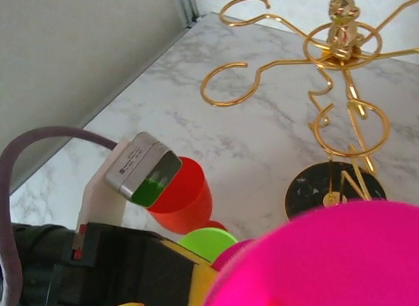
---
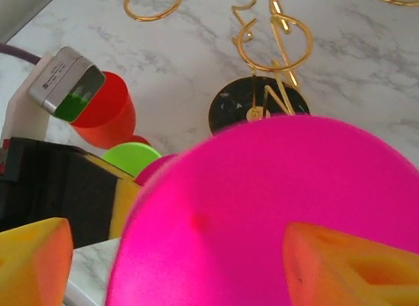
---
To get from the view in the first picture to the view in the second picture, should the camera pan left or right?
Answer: Right
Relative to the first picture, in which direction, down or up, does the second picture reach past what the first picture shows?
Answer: Down
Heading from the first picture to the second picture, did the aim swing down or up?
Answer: Down
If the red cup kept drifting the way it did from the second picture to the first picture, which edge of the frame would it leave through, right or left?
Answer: Right
